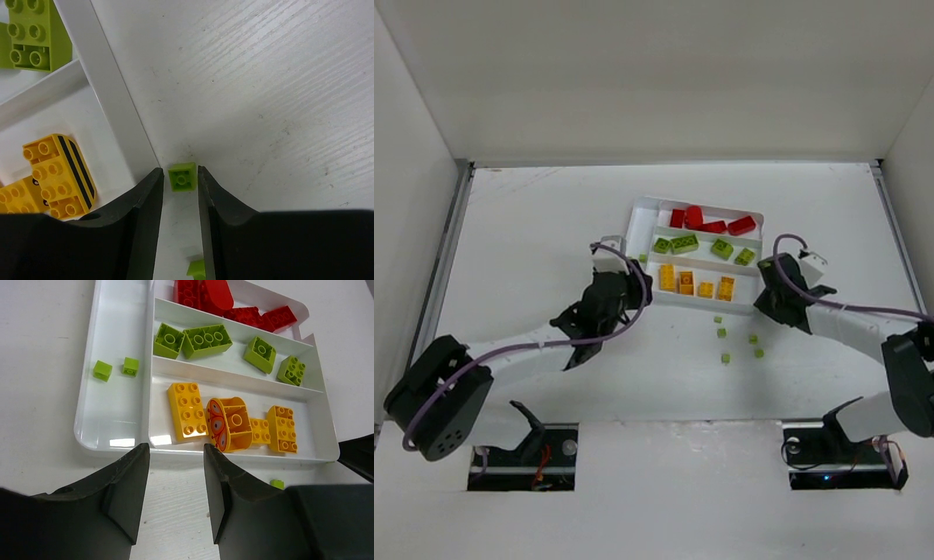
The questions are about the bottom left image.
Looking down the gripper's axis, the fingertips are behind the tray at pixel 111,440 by two inches.
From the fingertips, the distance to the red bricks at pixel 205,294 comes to ten inches.
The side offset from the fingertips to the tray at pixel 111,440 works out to three inches left.
